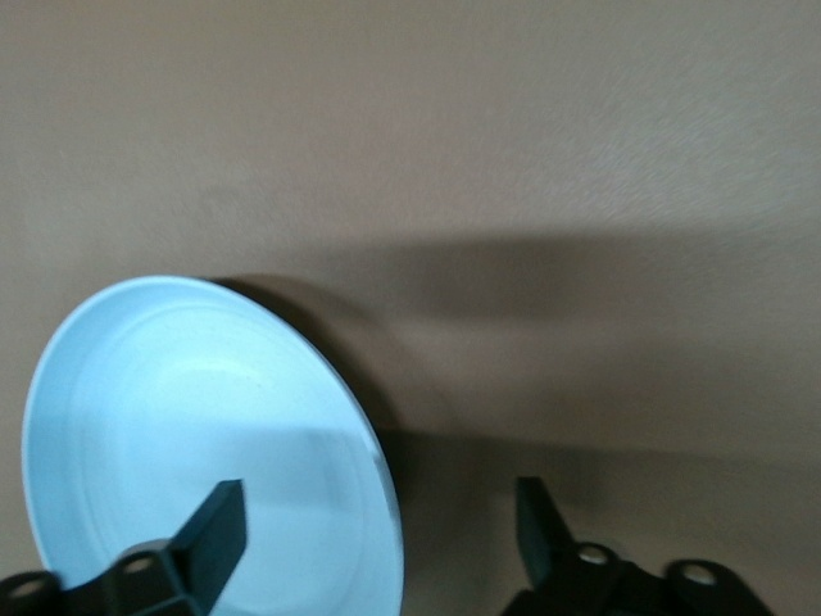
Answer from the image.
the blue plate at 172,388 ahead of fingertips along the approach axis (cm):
6.9
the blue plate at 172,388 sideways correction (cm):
left by 10.1
